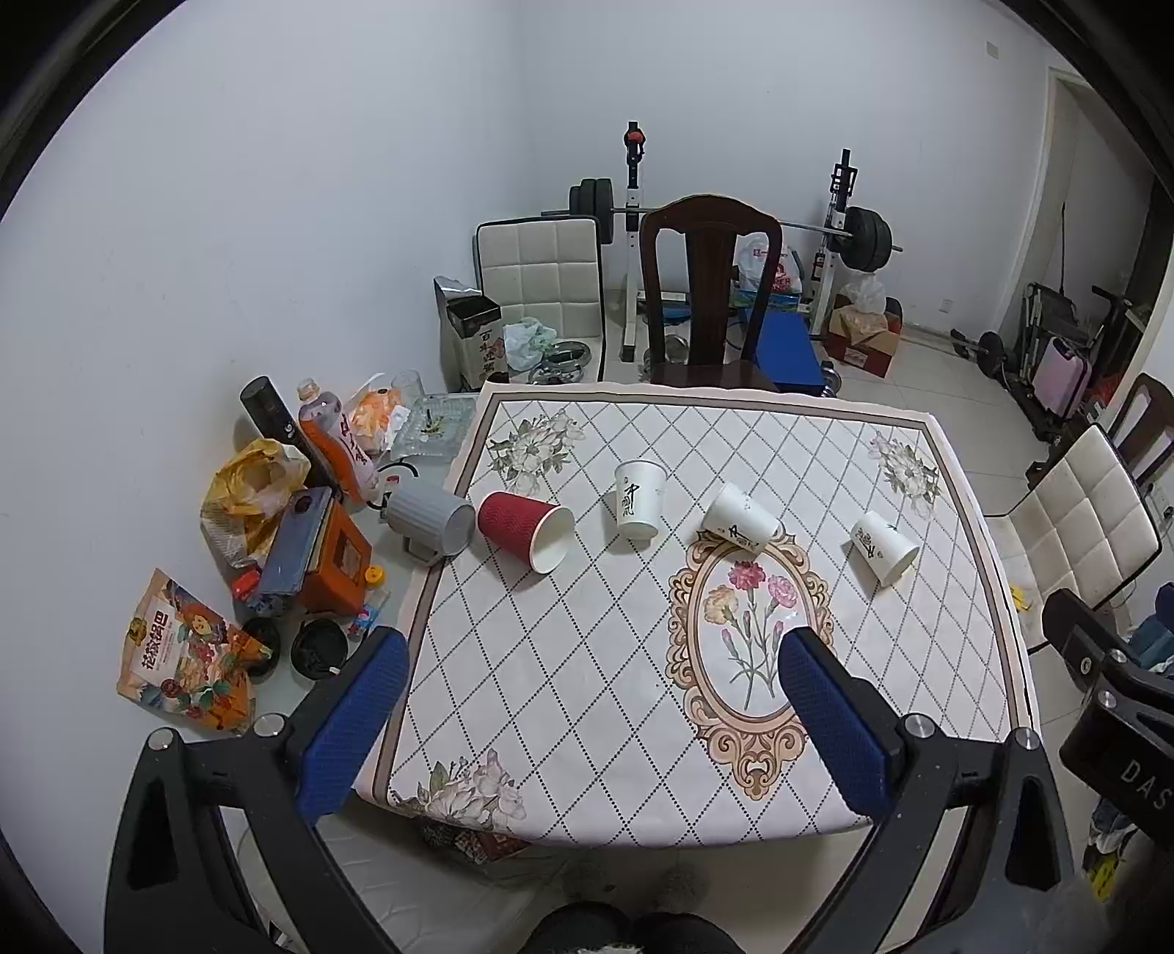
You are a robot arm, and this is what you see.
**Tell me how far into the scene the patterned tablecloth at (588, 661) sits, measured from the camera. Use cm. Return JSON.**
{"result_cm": 49.3}

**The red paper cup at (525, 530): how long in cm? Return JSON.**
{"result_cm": 12.7}

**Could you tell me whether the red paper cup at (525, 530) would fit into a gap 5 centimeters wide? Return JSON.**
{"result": false}

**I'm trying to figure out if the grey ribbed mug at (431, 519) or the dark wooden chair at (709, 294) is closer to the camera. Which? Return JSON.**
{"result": "grey ribbed mug"}

